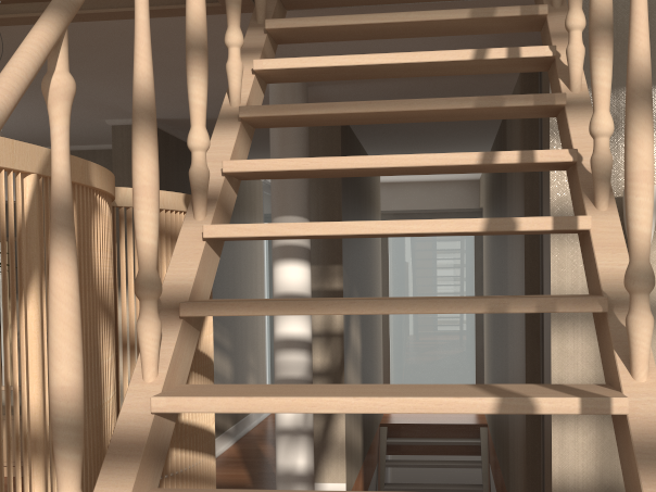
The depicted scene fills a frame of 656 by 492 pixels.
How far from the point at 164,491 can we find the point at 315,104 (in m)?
1.22

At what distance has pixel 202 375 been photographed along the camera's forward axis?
111 inches

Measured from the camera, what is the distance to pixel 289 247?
4.94 metres

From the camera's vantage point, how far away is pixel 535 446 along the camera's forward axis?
4.65 meters

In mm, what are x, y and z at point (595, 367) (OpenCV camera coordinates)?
(977, 445, 3512)

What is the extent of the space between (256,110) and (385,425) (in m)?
6.75

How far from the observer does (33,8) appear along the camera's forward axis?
3.74m

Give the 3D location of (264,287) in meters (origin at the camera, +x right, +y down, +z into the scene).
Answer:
(-0.65, 0.42, 9.80)

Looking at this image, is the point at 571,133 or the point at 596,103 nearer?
the point at 596,103

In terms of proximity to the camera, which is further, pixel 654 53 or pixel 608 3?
pixel 654 53

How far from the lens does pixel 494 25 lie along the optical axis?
121 inches

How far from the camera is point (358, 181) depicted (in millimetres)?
7153

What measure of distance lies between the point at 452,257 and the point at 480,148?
2850 mm

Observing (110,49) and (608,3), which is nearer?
(608,3)

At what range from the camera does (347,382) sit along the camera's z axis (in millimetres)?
6035

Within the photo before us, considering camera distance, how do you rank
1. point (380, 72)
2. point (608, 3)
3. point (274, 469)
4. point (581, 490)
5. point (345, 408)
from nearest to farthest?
point (345, 408) < point (608, 3) < point (380, 72) < point (581, 490) < point (274, 469)

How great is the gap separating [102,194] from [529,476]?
3.21 m

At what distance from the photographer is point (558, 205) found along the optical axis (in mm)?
3545

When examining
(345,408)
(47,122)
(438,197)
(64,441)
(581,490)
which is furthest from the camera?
(438,197)

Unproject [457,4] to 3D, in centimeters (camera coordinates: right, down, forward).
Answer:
(48, -89, 365)

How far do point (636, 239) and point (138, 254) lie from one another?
36.8 inches

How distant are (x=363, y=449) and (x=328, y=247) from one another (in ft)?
6.44

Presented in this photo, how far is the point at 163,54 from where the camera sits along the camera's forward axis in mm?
4357
